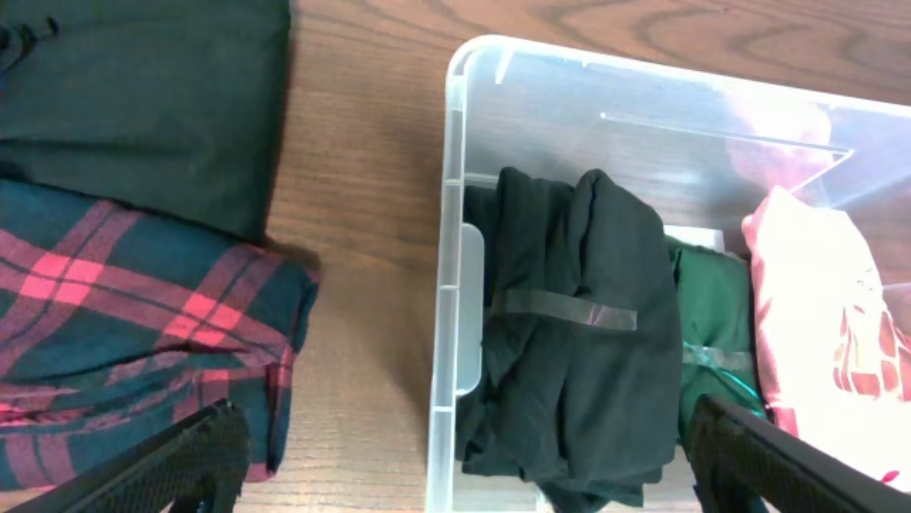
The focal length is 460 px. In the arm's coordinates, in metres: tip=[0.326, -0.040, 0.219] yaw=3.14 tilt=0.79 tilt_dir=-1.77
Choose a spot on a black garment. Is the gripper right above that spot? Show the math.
Black garment: pixel (567, 413)
Going straight down, the gripper lands at: (389, 409)
Error right in the image ≈ 0.083 m
Error up in the image ≈ -0.001 m
Image right, in the arm's axes = (cos(yaw), sin(yaw)) = (cos(3.14), sin(3.14)) = (-1.000, 0.002)
Image up, in the arm's axes = (-sin(yaw), cos(yaw)) = (-0.002, -1.000)
Move = error right * image right + error up * image up = 0.083 * (-1.000, 0.002) + (-0.001) * (-0.002, -1.000) = (-0.083, 0.001) m
Goal = tip + move = (0.326, -0.040) + (-0.083, 0.001) = (0.243, -0.039) m
Length of the move = sqrt((-0.083)^2 + 0.001^2) = 0.083 m
Lined up (within 0.02 m)? 0.083 >= 0.02, so no
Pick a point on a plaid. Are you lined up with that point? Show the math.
Plaid: pixel (153, 311)
Going straight down, the gripper lands at: (389, 409)
Error right in the image ≈ -0.135 m
Error up in the image ≈ 0.050 m
Image right, in the arm's axes = (cos(yaw), sin(yaw)) = (cos(3.14), sin(3.14)) = (-1.000, 0.002)
Image up, in the arm's axes = (-sin(yaw), cos(yaw)) = (-0.002, -1.000)
Move = error right * image right + error up * image up = -0.135 * (-1.000, 0.002) + 0.050 * (-0.002, -1.000) = (0.135, -0.050) m
Goal = tip + move = (0.326, -0.040) + (0.135, -0.050) = (0.461, -0.090) m
Length of the move = sqrt(0.135^2 + (-0.050)^2) = 0.144 m
Lined up (within 0.02 m)? 0.144 >= 0.02, so no
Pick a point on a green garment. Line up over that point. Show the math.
Green garment: pixel (709, 272)
Going straight down, the gripper lands at: (389, 409)
Error right in the image ≈ 0.203 m
Error up in the image ≈ 0.087 m
Image right, in the arm's axes = (cos(yaw), sin(yaw)) = (cos(3.14), sin(3.14)) = (-1.000, 0.002)
Image up, in the arm's axes = (-sin(yaw), cos(yaw)) = (-0.002, -1.000)
Move = error right * image right + error up * image up = 0.203 * (-1.000, 0.002) + 0.087 * (-0.002, -1.000) = (-0.203, -0.087) m
Goal = tip + move = (0.326, -0.040) + (-0.203, -0.087) = (0.123, -0.127) m
Length of the move = sqrt((-0.203)^2 + (-0.087)^2) = 0.221 m
Lined up before the move (within 0.02 m)? 0.221 >= 0.02, so no
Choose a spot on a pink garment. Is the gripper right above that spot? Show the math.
Pink garment: pixel (833, 348)
Going straight down, the gripper lands at: (389, 409)
Error right in the image ≈ 0.282 m
Error up in the image ≈ 0.039 m
Image right, in the arm's axes = (cos(yaw), sin(yaw)) = (cos(3.14), sin(3.14)) = (-1.000, 0.002)
Image up, in the arm's axes = (-sin(yaw), cos(yaw)) = (-0.002, -1.000)
Move = error right * image right + error up * image up = 0.282 * (-1.000, 0.002) + 0.039 * (-0.002, -1.000) = (-0.282, -0.038) m
Goal = tip + move = (0.326, -0.040) + (-0.282, -0.038) = (0.044, -0.078) m
Length of the move = sqrt((-0.282)^2 + (-0.038)^2) = 0.285 m
Lined up (within 0.02 m)? 0.285 >= 0.02, so no
